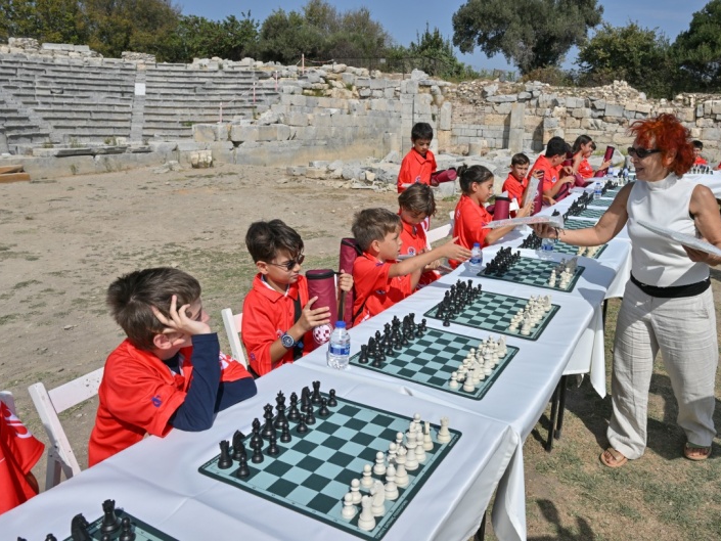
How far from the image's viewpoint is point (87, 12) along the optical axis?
34.2 metres

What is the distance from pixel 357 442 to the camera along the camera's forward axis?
1971 mm

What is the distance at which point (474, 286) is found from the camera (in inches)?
146

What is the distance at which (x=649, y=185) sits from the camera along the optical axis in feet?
10.2

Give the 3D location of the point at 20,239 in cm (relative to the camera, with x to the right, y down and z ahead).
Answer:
(-560, -51, 880)

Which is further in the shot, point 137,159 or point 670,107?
point 670,107

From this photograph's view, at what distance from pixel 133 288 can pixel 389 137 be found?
20387 millimetres

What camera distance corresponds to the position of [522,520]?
216 centimetres

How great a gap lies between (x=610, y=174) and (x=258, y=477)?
9524 mm

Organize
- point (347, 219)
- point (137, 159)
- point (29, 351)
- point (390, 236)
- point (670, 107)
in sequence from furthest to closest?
point (670, 107), point (137, 159), point (347, 219), point (29, 351), point (390, 236)

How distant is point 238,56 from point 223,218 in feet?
95.2

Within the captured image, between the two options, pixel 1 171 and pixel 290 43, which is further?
pixel 290 43

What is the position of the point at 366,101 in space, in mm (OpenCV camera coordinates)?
(260, -7026, 22077)

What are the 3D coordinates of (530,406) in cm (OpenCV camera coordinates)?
(71, 57, 221)

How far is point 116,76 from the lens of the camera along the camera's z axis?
74.0ft

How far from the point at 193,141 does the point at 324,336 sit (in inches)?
603

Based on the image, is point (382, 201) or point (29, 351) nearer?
point (29, 351)

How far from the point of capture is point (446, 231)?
547cm

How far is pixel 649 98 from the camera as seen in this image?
23574 millimetres

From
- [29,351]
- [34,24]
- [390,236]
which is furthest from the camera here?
[34,24]

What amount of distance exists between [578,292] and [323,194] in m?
9.90

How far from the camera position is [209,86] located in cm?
2245

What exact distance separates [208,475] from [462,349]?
144cm
